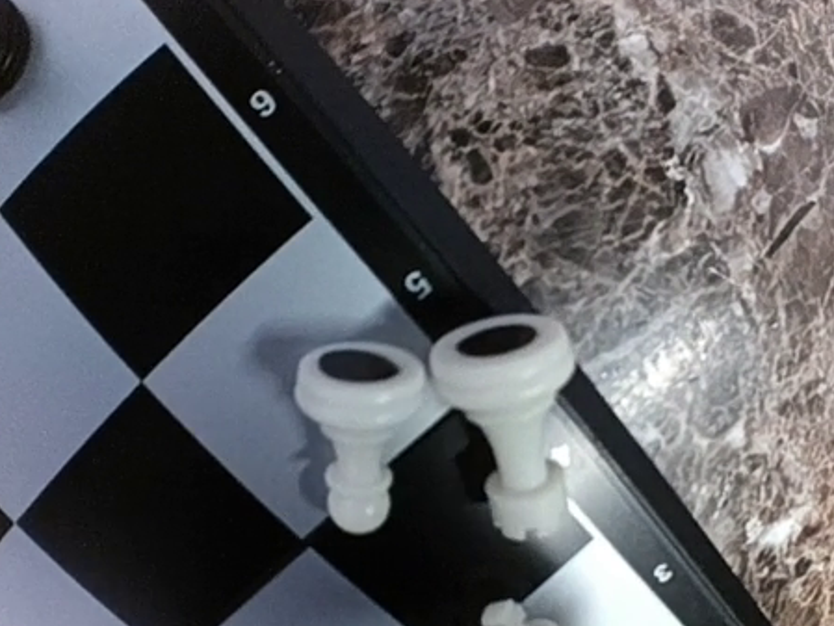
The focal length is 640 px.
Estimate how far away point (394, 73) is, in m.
0.092
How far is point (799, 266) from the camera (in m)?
0.119
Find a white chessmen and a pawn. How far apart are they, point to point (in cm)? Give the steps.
White chessmen: pixel (500, 368), depth ~ 7.2 cm
Pawn: pixel (361, 391), depth ~ 7.0 cm
Gap across the image ~ 1.6 cm
Depth gap = 7.2 - 7.0 = 0.2 cm
Total distance = sqrt(gap across the image**2 + depth gap**2) = sqrt(1.6**2 + 0.2**2) = 1.6 cm
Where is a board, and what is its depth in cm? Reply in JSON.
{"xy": [149, 623], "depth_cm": 8.3}
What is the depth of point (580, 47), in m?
0.098
